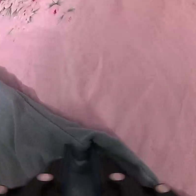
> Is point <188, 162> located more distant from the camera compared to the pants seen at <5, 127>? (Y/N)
N.
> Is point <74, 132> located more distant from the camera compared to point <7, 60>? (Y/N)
N.
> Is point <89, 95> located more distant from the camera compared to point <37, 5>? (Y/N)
N.
